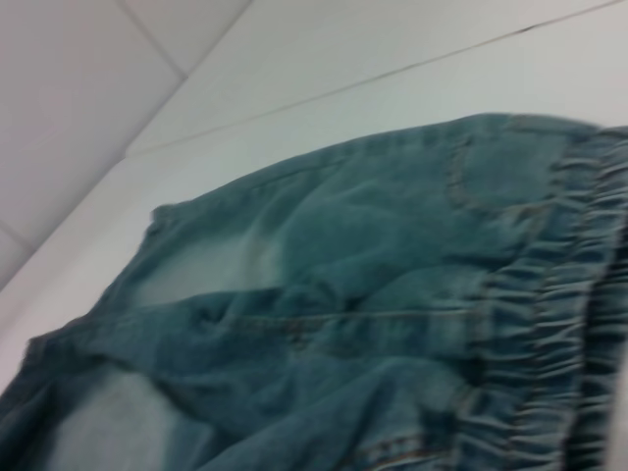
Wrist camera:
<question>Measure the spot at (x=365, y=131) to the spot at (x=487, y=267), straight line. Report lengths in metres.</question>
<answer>0.252</answer>
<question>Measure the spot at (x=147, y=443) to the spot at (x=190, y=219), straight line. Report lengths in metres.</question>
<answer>0.258</answer>
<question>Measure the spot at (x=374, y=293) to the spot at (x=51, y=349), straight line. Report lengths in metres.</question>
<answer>0.332</answer>
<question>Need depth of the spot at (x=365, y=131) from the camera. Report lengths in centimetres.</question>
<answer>50.2</answer>
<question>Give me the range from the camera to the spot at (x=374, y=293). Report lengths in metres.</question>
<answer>0.309</answer>
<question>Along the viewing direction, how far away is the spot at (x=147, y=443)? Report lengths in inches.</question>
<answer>14.2</answer>
